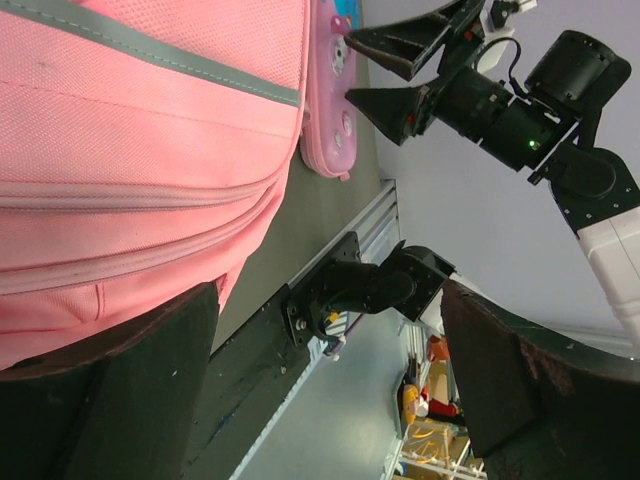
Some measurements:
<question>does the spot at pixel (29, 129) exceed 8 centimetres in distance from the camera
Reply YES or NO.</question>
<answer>YES</answer>
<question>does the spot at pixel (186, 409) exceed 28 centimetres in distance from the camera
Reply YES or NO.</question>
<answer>NO</answer>
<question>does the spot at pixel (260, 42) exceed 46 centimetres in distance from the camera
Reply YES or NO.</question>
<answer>NO</answer>
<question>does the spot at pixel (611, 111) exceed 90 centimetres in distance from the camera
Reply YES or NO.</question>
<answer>NO</answer>
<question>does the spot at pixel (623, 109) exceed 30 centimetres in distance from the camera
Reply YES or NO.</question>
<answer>YES</answer>
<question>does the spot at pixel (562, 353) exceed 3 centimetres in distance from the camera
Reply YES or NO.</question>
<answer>YES</answer>
